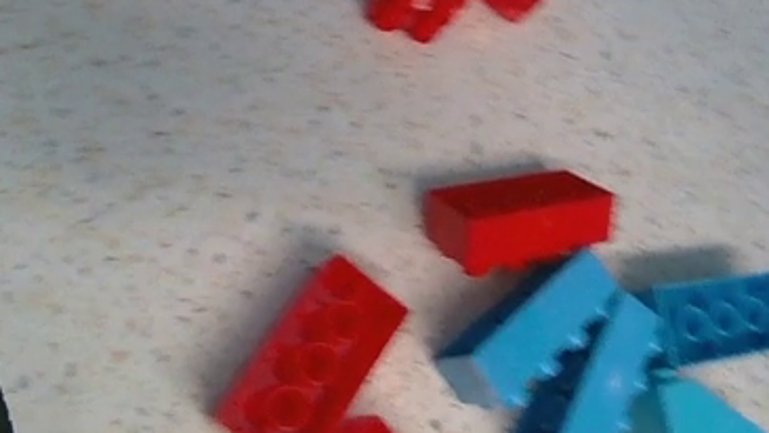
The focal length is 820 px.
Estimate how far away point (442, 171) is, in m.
0.316
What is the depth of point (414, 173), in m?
0.311
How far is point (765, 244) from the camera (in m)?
0.368
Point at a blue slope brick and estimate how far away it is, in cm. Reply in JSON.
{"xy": [511, 345], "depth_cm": 27.0}
